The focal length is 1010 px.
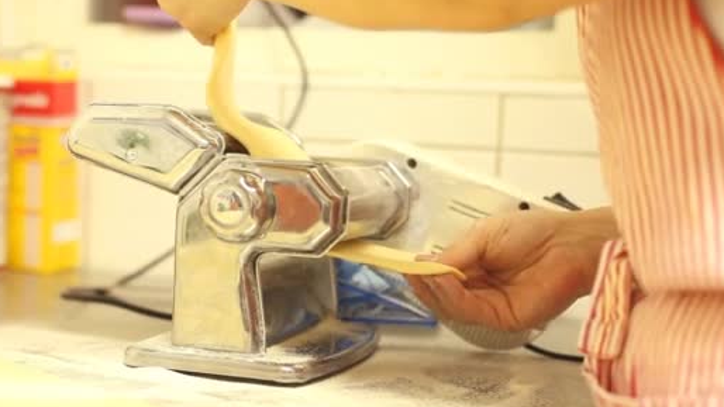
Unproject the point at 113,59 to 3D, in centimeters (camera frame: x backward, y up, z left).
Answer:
(-113, 16, 28)

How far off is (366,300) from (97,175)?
0.42 m

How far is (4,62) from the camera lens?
3.49 ft

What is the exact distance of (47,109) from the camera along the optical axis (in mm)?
1053

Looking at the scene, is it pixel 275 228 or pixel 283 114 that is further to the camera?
pixel 283 114

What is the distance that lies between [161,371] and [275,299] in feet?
0.29

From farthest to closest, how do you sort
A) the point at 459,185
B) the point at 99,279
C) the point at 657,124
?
the point at 99,279 > the point at 459,185 > the point at 657,124

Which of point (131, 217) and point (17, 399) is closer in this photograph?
point (17, 399)

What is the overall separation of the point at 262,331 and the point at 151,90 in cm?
51

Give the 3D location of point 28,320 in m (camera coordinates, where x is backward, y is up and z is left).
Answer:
(-0.80, -0.09, 0.27)

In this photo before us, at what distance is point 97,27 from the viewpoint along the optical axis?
1.14 m

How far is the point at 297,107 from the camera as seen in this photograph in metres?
1.04

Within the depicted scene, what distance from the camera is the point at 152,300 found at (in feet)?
3.00

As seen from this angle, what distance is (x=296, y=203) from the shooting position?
0.61m

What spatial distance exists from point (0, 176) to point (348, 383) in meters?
0.55

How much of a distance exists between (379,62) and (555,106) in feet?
0.63

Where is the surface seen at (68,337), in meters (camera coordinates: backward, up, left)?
(-0.74, -0.10, 0.22)

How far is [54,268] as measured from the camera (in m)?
1.07

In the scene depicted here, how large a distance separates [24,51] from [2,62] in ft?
0.25

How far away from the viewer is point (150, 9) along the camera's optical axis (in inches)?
44.2

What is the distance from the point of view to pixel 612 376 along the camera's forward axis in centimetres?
47

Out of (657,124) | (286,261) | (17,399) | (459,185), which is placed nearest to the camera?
(657,124)

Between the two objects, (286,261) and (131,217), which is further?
(131,217)
